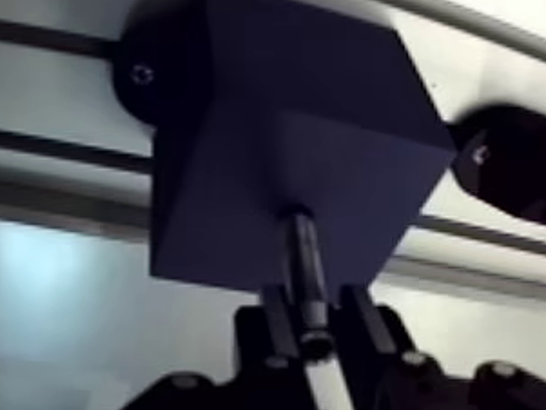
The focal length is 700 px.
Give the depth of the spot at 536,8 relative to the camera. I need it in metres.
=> roughly 0.245 m
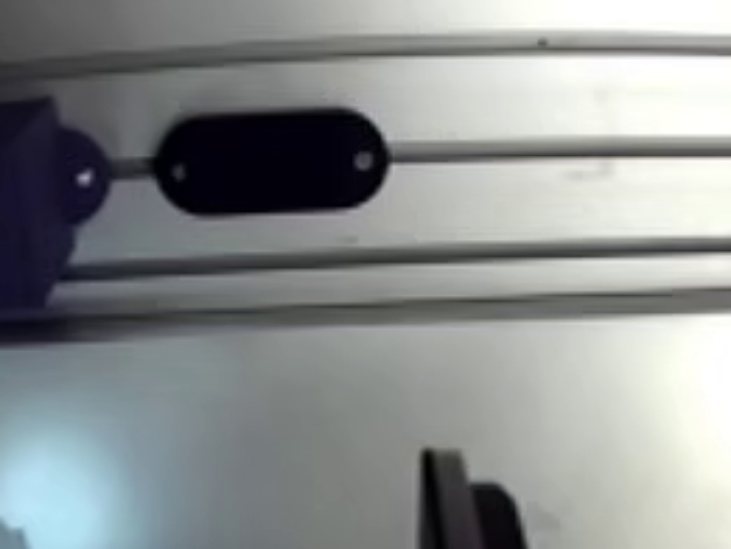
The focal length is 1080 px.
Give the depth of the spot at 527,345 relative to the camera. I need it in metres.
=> roughly 0.516 m
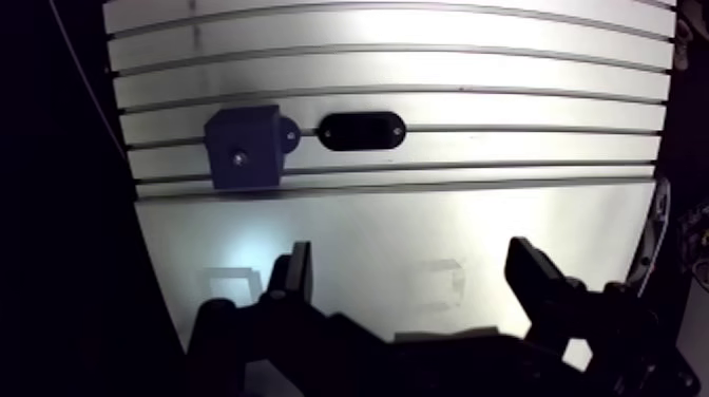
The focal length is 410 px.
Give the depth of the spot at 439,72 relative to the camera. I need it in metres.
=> roughly 0.453 m
